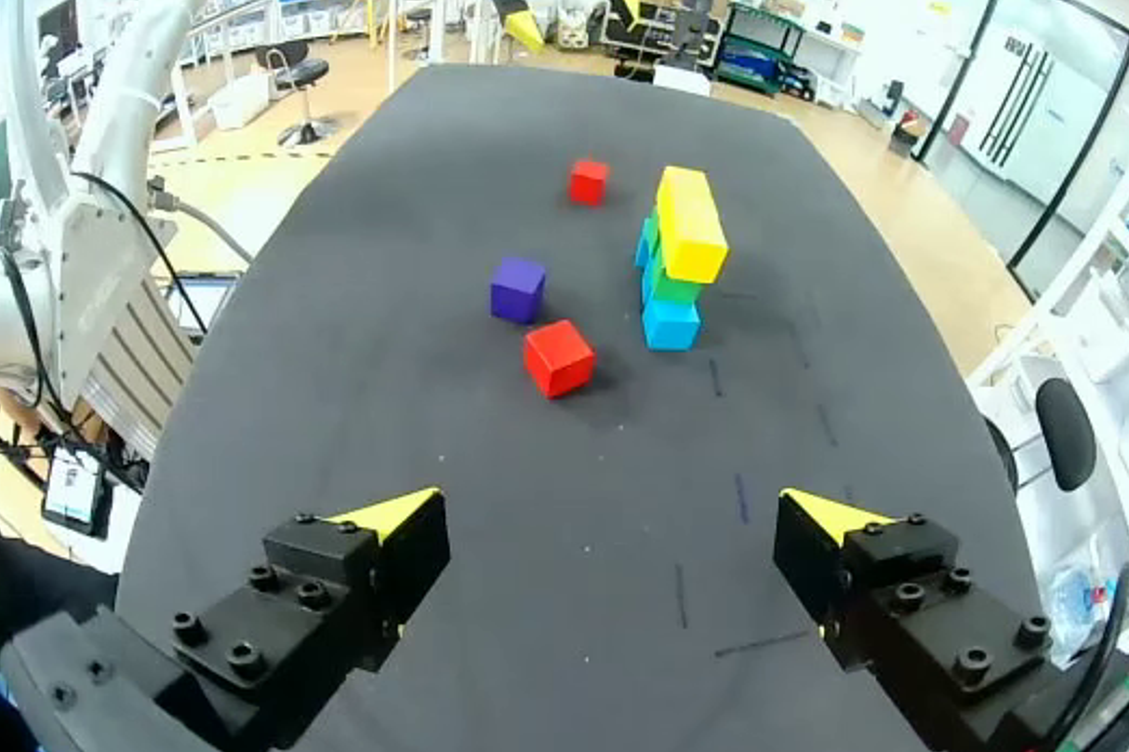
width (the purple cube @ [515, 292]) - 0.035 m
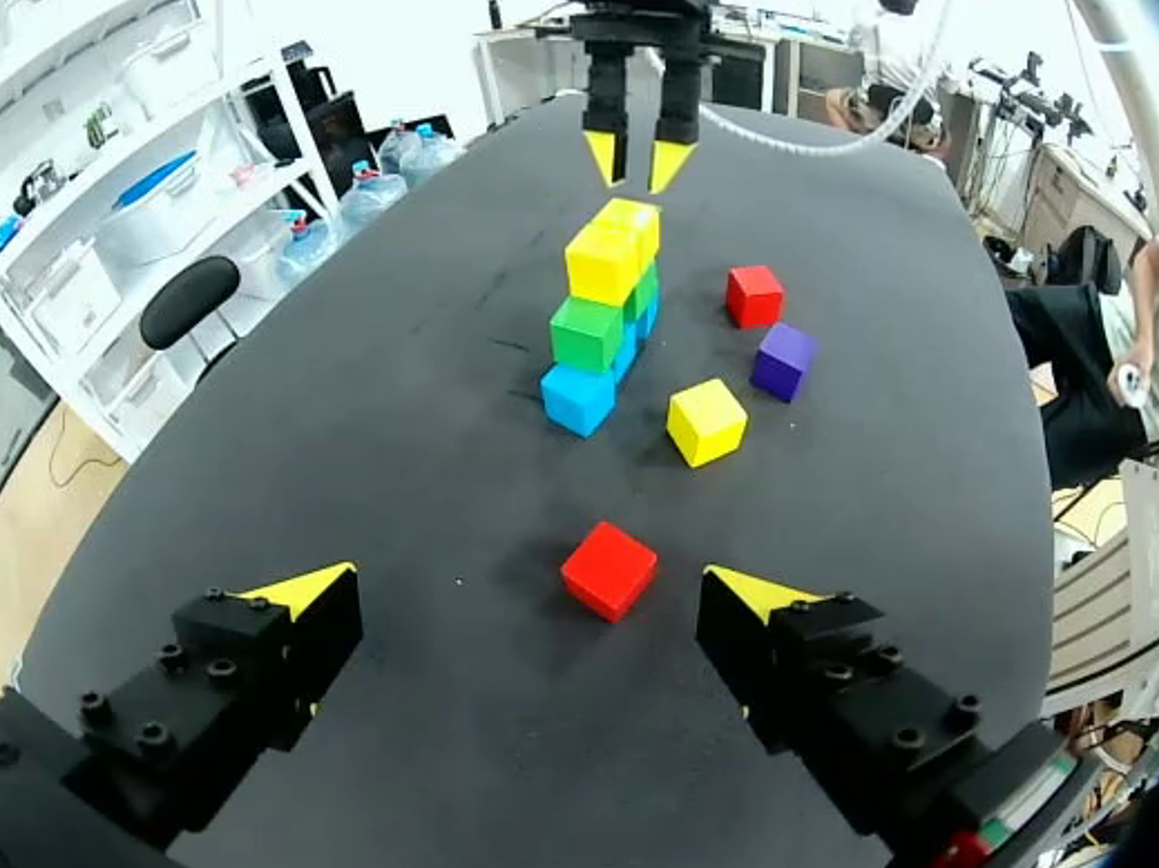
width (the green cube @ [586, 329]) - 0.036 m
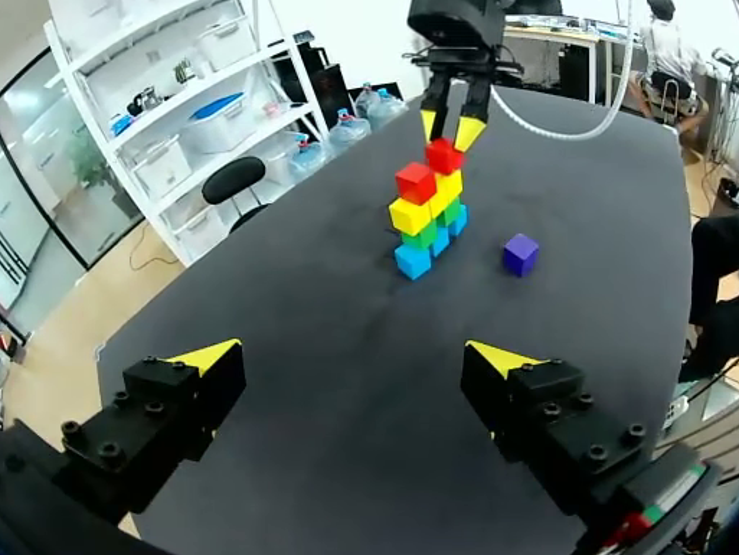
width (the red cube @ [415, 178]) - 0.040 m
